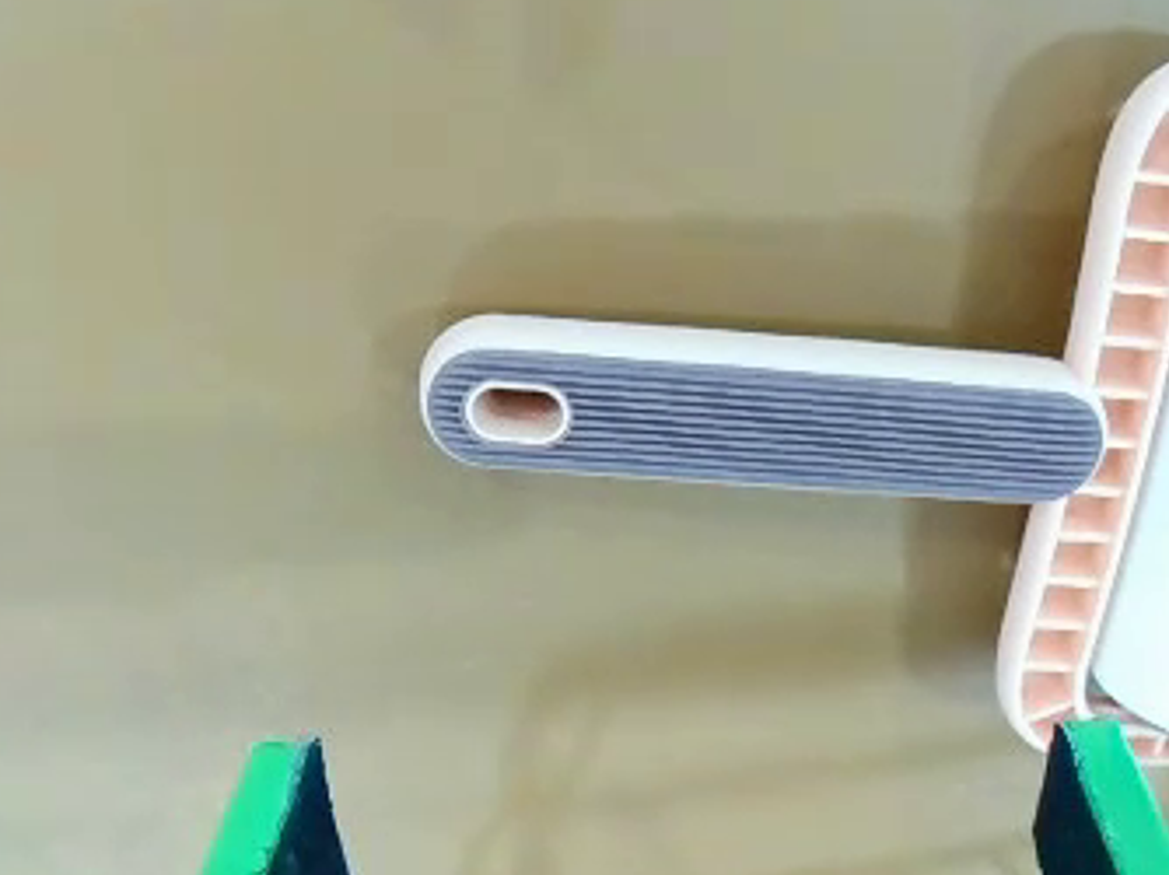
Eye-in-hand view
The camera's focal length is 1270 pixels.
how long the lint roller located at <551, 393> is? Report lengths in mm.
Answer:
118
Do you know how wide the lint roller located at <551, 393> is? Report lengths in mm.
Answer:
26
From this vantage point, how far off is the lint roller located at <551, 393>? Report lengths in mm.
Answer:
208
